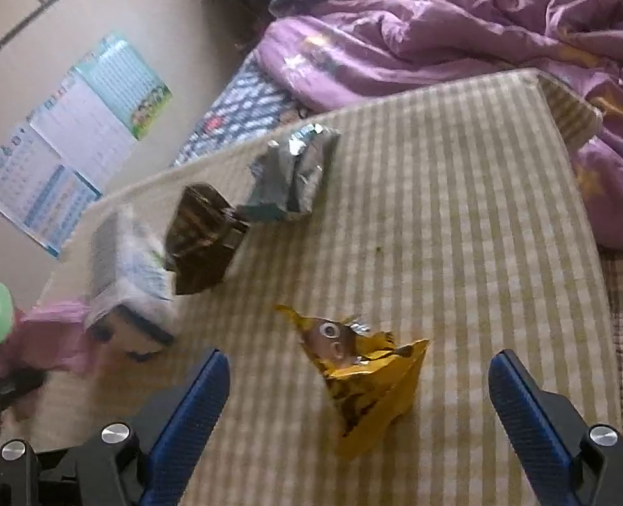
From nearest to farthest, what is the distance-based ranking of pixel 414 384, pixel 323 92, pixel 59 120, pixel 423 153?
pixel 414 384, pixel 423 153, pixel 323 92, pixel 59 120

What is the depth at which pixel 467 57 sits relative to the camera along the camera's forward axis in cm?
73.8

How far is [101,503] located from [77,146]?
6.550 feet

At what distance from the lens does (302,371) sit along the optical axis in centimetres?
18.7

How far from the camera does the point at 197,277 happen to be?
23.8 cm

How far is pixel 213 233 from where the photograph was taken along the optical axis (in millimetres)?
233

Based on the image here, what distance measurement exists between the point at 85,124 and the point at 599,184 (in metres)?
2.029

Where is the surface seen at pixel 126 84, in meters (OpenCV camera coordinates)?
(-1.035, -0.907, 1.841)

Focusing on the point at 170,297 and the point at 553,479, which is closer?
the point at 553,479

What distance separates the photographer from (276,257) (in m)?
0.240

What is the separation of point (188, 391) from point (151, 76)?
2346mm

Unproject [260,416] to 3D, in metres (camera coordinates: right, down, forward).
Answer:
(-0.027, 0.081, 0.184)

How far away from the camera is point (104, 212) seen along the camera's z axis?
43.4 centimetres

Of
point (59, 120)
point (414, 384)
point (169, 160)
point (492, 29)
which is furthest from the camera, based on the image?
point (169, 160)

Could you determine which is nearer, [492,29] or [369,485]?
[369,485]

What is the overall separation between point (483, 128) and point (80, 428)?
358 mm

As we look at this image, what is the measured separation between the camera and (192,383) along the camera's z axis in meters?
0.091

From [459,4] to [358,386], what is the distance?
911mm

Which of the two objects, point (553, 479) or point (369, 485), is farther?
point (369, 485)

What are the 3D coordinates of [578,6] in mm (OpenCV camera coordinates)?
(542, -529, 562)

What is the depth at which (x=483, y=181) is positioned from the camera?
19.7cm

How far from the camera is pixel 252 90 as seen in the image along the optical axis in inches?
50.03

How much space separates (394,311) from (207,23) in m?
2.795
